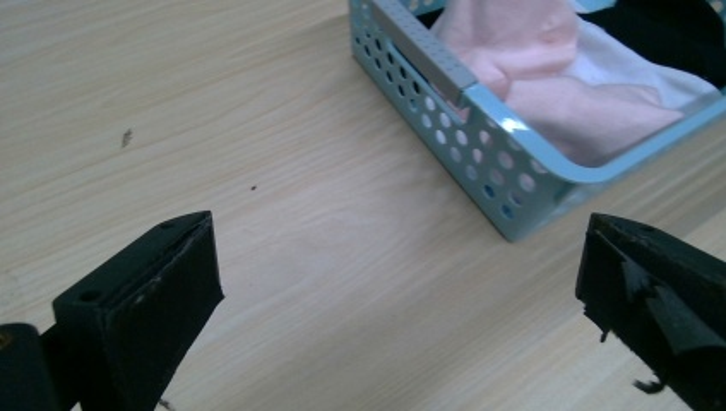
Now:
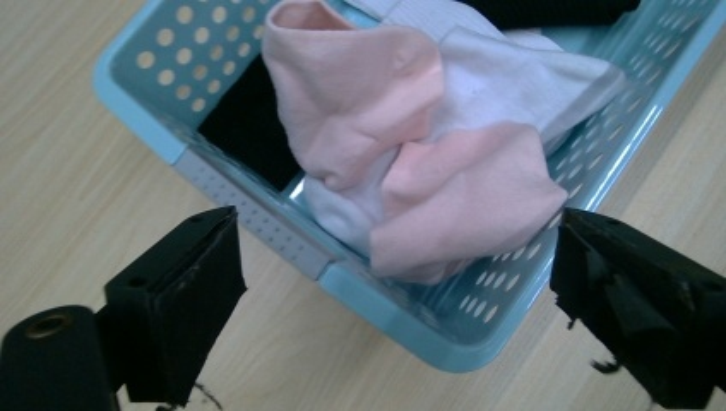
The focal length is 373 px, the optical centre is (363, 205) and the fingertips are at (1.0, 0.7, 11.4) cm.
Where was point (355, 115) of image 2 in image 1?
[498, 51]
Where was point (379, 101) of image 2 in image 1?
[520, 50]
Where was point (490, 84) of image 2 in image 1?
[607, 77]
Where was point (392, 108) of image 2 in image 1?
[528, 58]
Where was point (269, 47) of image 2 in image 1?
out of view
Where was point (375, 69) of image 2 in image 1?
[530, 19]
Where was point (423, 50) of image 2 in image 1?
[568, 23]
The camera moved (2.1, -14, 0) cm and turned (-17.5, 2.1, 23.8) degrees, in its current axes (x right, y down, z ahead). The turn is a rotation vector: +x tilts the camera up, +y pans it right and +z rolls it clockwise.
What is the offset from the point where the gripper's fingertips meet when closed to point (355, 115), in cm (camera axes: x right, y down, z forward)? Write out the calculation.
Match in image 1: (498, 51)
Lens distortion: small
Corrected for the turn = (498, 51) rotated by (17.5, -2.1, -23.8) degrees = (396, -154)
Disparity in y = -154 - 115 = -269 px
Pixels from centre = -154 - 205 = -359 px
Depth = (focal length · move down - pixels from centre · move ahead) / disparity = (373 · (-14) - (-359) · 0) / (-269) = (-5222 - 0) / (-269) = -5222 / (-269) = 19.4 cm
Right of the camera = (x - centre x) · depth / focal length = (355 - 363) · 19.4 / 373 = -0.4 cm
Down from the camera = (y - centre y) · depth / focal length = (115 - 205) · 19.4 / 373 = -4.7 cm
Offset = (right, down, depth) - fingertips = (-0.4, -4.7, 19.4) - (1.0, 0.7, 11.4) = (-1.4, -5.4, 8.0) cm
Between the fingers? no
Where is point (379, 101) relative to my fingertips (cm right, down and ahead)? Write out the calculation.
Match in image 1: (520, 50)
Lens distortion: small
Corrected for the turn = (520, 50) rotated by (17.5, -2.1, -23.8) degrees = (420, -167)
Disparity in y = -167 - 101 = -268 px
Pixels from centre = -167 - 205 = -372 px
Depth = (focal length · move down - pixels from centre · move ahead) / disparity = (373 · (-14) - (-372) · 0) / (-268) = (-5222 - 0) / (-268) = -5222 / (-268) = 19.5 cm
Right of the camera = (x - centre x) · depth / focal length = (379 - 363) · 19.5 / 373 = 0.8 cm
Down from the camera = (y - centre y) · depth / focal length = (101 - 205) · 19.5 / 373 = -5.4 cm
Offset = (right, down, depth) - fingertips = (0.8, -5.4, 19.5) - (1.0, 0.7, 11.4) = (-0.2, -6.1, 8.1) cm
Between the fingers? no
